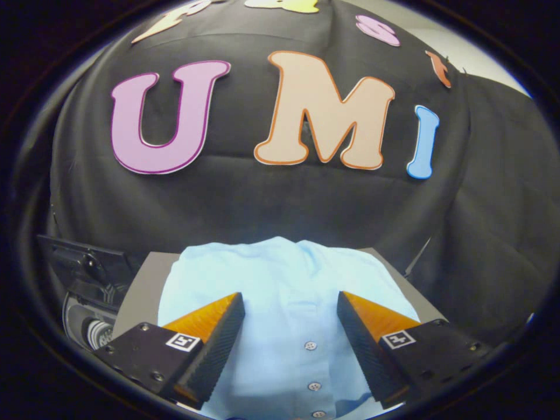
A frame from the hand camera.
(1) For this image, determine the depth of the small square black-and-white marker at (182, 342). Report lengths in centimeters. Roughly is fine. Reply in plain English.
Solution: 6cm.
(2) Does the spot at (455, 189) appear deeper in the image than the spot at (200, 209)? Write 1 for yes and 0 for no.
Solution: 1
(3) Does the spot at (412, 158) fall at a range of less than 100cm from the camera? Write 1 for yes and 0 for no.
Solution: 1
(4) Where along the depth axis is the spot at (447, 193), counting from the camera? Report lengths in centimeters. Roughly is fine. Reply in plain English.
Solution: Approximately 57cm.
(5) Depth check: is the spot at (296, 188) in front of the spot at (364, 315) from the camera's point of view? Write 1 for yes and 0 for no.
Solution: 0
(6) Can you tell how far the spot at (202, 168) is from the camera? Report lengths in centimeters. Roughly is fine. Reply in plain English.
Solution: Around 37cm.
